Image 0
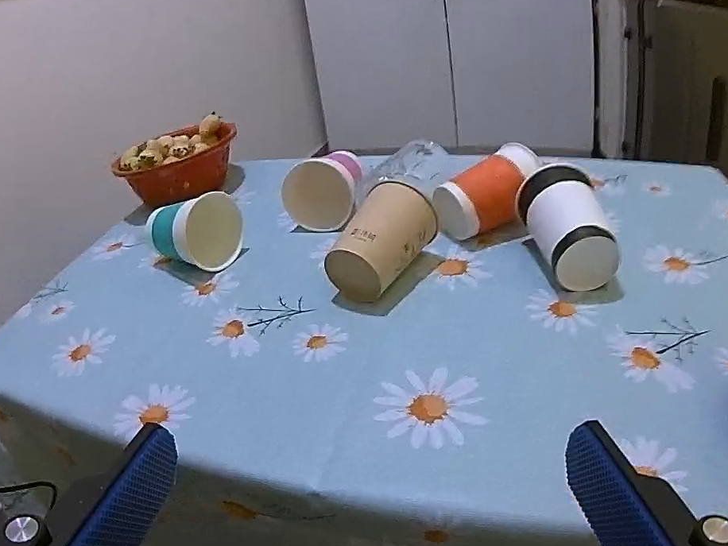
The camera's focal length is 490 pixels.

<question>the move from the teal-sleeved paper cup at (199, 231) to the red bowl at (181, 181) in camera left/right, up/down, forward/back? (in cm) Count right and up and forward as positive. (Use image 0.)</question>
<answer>(-8.3, 8.8, 15.4)</answer>
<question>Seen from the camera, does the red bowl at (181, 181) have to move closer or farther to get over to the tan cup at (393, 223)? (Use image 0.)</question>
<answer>closer</answer>
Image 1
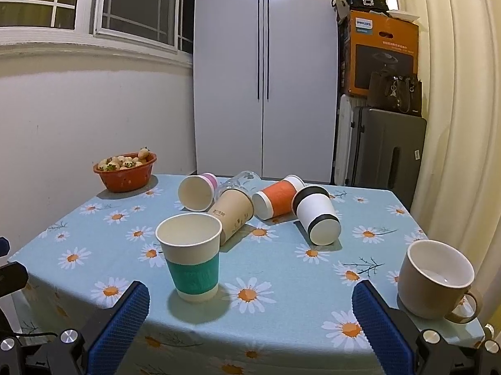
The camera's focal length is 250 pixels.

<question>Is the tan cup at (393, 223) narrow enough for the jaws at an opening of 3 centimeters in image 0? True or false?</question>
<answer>false</answer>
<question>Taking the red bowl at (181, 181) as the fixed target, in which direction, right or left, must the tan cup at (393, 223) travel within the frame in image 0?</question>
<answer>left</answer>
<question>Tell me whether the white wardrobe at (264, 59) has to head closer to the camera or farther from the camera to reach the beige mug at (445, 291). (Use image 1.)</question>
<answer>closer</answer>
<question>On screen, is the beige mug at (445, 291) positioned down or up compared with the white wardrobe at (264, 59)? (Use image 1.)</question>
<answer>down</answer>
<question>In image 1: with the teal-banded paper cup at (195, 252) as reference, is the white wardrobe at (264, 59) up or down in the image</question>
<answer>up</answer>
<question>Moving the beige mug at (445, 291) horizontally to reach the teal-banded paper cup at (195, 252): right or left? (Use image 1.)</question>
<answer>left</answer>
